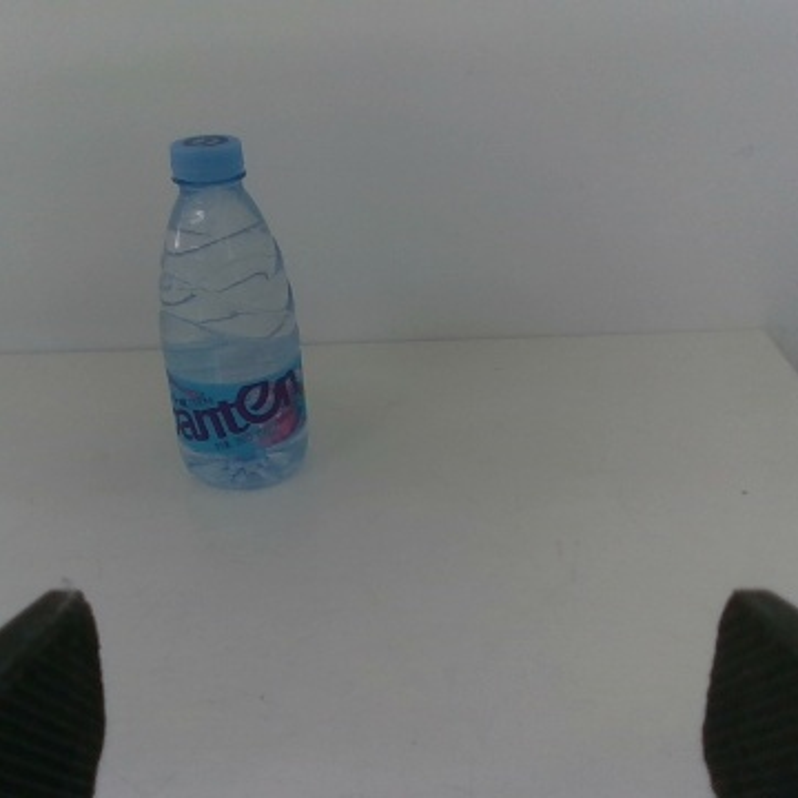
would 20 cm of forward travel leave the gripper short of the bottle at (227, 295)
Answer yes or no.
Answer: yes
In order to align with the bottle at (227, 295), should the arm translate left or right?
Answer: left
